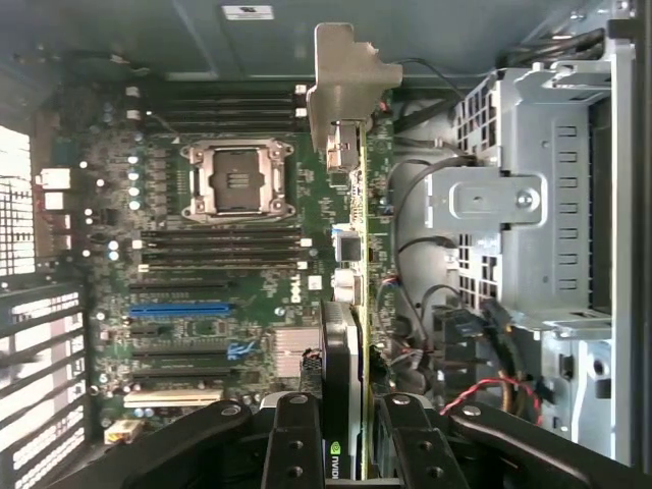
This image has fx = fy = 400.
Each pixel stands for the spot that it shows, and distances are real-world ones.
Based on this photo, what's the distance between point (500,270) and point (191,178)? ~27.0 cm
Of point (111,144) and point (563,132), which sits deeper in the scene? Point (111,144)
Hey, which is nearer the camera, point (191,178) or point (617,339)? Point (617,339)
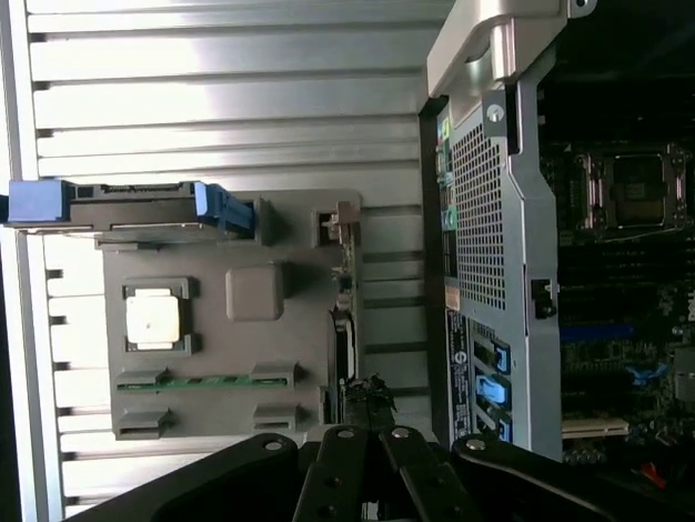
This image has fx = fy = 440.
Based on this photo, what's the distance between point (50,335) and point (540,32)? ~42.2 cm
Of point (225,22) and point (270,460), which sits deeper in the scene? Point (225,22)
Hey, which is nearer the camera, point (540,32) or point (50,335)? Point (540,32)
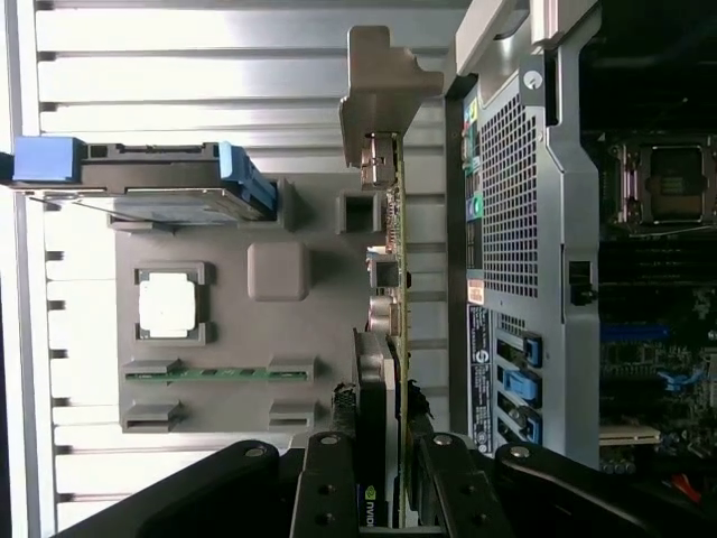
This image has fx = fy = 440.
Based on this photo, what's the distance between point (305,52) and point (35,170)? ~23.3 cm
Of point (537,339) and point (74,478), which sits deeper in the scene? Point (74,478)
Hey, which is nearer the camera, point (35,170) or point (487,360)? Point (35,170)
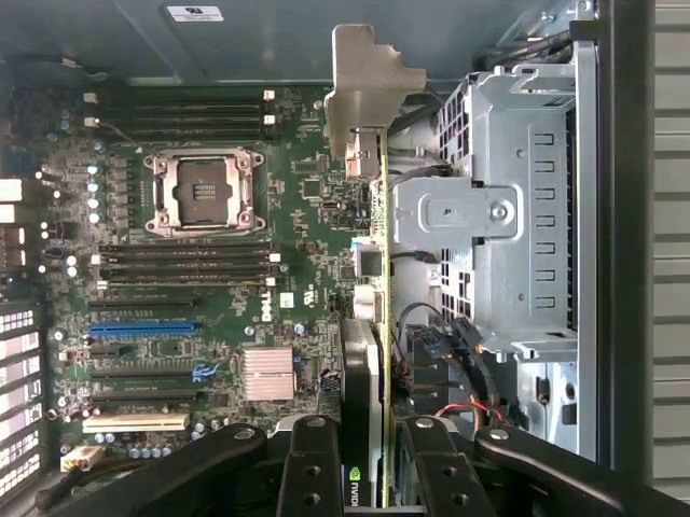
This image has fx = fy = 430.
Based on this photo, what's the distance between point (642,310) and point (68,329)? ~42.5 cm
Of point (111,228) and point (534,297), which sits deeper in the scene? Point (111,228)
Hey, which is nearer the camera, point (294,47) or point (642,310)? Point (642,310)
